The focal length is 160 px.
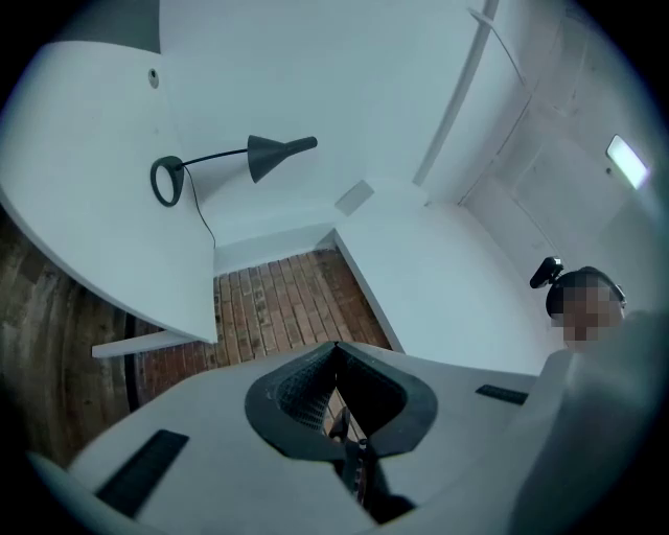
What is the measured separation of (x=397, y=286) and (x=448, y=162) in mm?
975

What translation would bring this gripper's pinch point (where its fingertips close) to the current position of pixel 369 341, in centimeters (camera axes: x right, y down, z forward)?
(15.7, 29.6, 56.2)

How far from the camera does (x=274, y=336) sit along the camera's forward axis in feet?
2.027

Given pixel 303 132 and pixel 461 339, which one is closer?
pixel 303 132

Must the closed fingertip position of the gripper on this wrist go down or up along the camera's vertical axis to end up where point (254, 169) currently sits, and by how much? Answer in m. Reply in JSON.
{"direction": "up", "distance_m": 0.307}

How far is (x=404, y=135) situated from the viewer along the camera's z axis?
650 mm

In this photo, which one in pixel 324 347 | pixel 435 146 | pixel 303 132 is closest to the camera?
pixel 324 347

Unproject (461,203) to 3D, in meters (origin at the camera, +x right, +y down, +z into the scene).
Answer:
(1.337, -0.652, 1.314)

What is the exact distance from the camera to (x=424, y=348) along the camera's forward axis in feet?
1.814

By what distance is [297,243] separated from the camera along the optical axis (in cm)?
83.3

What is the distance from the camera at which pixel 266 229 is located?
0.706 metres

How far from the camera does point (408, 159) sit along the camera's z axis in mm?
796

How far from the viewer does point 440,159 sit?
791 mm

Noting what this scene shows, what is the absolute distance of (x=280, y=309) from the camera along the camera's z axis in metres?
0.691

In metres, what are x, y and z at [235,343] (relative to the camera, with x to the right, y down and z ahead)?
(-0.417, 0.333, 0.568)

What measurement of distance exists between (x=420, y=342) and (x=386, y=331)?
15.2 cm

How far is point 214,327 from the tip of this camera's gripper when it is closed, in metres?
0.537

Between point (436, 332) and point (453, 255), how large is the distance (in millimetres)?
573

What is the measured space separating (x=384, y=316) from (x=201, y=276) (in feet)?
2.309

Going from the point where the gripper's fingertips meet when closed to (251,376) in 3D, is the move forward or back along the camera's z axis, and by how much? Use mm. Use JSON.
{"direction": "back", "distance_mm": 50}

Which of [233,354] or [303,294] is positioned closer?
[233,354]

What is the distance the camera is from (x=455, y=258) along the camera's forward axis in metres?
0.874

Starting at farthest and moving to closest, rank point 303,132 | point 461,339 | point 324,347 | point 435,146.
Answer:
point 435,146 → point 461,339 → point 303,132 → point 324,347

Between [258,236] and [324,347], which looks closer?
[324,347]

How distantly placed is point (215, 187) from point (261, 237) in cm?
30.0

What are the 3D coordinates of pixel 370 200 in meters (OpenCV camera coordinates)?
(0.196, -0.347, 0.785)

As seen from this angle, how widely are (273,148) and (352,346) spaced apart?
1.589ft
